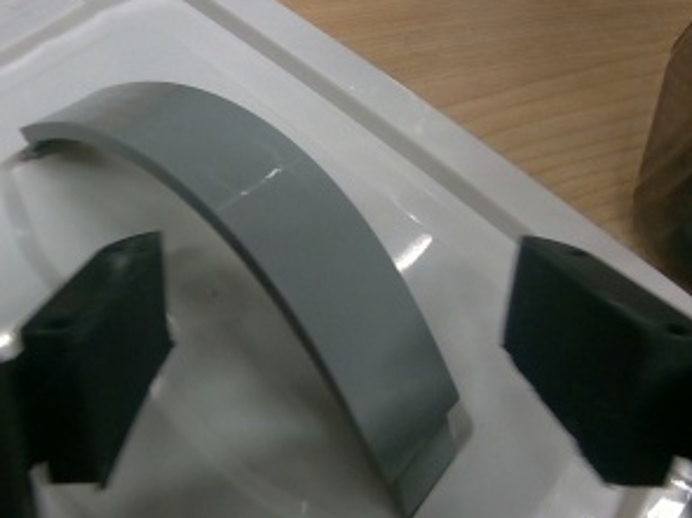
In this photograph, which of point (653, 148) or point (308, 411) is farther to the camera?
point (653, 148)

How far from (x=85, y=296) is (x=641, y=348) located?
0.077 meters

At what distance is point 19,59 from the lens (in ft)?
0.483

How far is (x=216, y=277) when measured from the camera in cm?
13.1

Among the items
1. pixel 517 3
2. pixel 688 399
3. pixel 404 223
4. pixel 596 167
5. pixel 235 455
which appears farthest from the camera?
pixel 517 3

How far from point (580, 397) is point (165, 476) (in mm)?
84

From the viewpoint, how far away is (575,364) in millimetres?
85

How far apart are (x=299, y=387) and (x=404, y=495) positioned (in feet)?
0.108

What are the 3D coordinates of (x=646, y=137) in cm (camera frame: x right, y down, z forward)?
(10.2, -4.2, 18.4)

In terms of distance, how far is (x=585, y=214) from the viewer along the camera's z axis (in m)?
0.163

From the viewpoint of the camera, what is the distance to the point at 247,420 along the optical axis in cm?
11.7

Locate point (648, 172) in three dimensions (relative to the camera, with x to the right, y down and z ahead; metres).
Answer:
(0.096, -0.028, 0.173)

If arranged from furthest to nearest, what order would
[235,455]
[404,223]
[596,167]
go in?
[596,167] → [404,223] → [235,455]

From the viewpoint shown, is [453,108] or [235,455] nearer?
[235,455]

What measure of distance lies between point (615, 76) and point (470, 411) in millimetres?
144

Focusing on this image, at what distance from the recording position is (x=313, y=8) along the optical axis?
0.185 meters

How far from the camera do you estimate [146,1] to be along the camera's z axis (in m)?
0.173

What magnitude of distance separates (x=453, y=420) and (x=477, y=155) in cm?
8.5

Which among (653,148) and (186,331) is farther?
(653,148)

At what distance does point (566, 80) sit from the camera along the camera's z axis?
191mm

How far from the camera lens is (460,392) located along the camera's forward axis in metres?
0.125

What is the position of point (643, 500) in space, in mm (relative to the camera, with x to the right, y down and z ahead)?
(56, 46, 103)

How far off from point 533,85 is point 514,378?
0.362 ft
